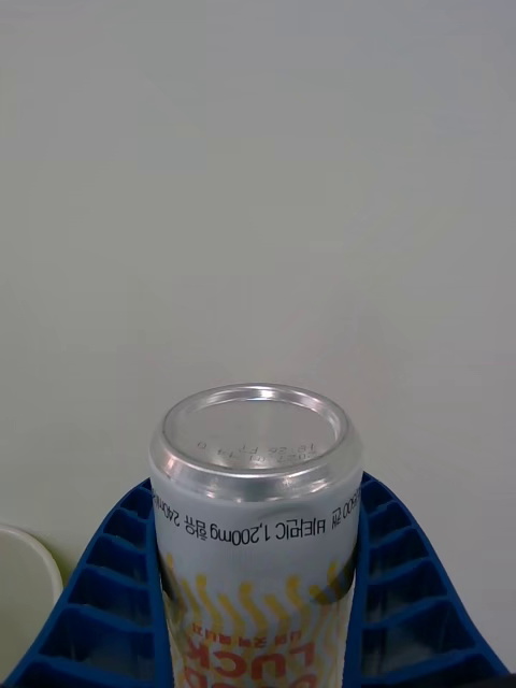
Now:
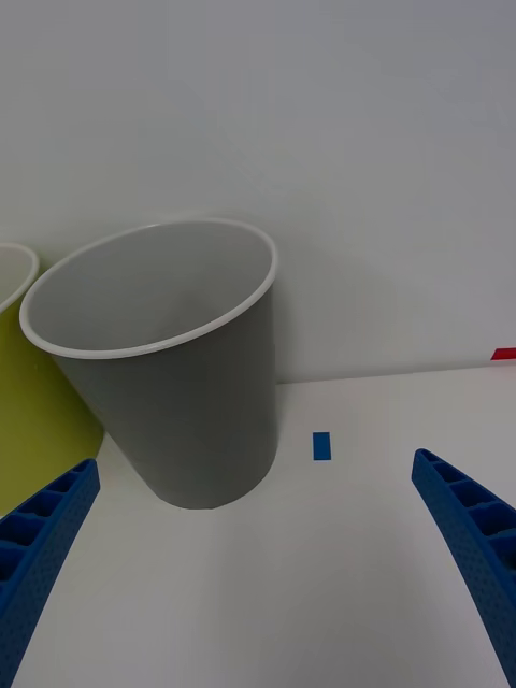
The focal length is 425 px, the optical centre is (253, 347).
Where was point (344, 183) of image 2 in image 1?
out of view
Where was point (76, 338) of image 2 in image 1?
out of view
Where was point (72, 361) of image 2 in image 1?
out of view
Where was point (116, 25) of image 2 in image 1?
[284, 375]
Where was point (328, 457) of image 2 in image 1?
out of view
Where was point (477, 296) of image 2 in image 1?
out of view
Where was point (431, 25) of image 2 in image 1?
out of view
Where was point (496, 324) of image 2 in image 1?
out of view
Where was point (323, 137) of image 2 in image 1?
out of view
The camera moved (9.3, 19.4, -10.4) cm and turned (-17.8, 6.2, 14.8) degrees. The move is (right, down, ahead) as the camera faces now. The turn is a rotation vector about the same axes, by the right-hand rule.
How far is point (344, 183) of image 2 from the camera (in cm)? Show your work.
Match in image 1: out of view, so can't triangulate
Depth ≈ 39.3 cm
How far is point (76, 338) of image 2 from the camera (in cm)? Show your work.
Match in image 1: out of view, so can't triangulate
Depth ≈ 38.0 cm
